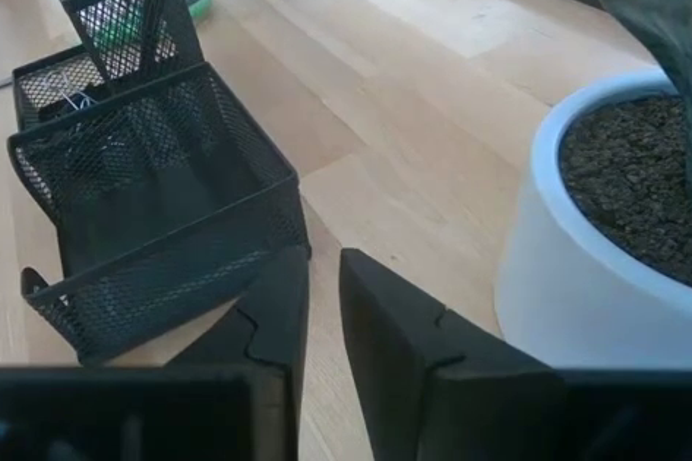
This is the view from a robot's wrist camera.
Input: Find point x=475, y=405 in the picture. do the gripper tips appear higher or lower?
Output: higher
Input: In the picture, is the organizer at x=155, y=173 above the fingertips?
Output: yes
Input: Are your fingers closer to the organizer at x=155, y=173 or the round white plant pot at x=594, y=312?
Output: round white plant pot
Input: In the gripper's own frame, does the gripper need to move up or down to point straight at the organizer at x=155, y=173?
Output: down
